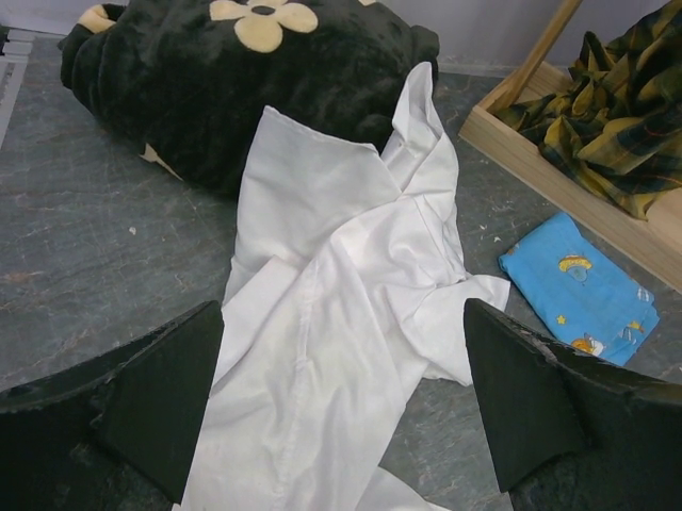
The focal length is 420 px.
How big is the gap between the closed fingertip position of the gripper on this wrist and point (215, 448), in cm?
23.5

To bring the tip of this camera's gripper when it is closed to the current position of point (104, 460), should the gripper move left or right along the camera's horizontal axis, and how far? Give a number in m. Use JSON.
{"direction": "left", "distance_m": 0.043}

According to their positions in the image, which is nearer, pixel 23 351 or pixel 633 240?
pixel 23 351

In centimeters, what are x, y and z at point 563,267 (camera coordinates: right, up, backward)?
(28.4, -1.7, -54.4)

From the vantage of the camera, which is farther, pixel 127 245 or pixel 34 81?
pixel 34 81

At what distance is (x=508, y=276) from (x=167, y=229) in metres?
0.417

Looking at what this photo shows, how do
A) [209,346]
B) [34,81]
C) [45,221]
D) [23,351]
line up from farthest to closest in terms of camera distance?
[34,81]
[45,221]
[23,351]
[209,346]

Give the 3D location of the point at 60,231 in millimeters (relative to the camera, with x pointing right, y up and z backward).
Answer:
(-307, 25, -439)

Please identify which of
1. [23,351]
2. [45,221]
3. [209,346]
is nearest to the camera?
[209,346]

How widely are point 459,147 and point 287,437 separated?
487mm

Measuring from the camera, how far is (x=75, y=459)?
68 millimetres

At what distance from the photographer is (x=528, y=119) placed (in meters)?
0.636

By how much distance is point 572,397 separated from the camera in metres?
0.077

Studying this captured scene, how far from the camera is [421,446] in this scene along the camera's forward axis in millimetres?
405

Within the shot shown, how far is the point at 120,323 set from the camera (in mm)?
405

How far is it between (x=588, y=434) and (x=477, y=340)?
5.9cm

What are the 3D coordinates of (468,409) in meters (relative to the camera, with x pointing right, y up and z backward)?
(0.126, -0.162, -0.434)

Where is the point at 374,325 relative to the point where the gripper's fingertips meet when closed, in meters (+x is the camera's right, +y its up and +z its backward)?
(0.028, -0.049, -0.255)

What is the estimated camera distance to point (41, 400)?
6.8cm

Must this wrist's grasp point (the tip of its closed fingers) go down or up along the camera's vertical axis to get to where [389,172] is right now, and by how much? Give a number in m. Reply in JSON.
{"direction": "up", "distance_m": 0.100}

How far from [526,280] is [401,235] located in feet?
0.641

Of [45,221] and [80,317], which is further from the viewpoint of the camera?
[45,221]

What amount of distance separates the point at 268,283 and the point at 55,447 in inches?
13.87

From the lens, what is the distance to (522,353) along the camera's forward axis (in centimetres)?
9.8

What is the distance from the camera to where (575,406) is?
0.076 meters

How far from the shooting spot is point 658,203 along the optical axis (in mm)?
666

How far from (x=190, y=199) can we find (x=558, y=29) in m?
0.532
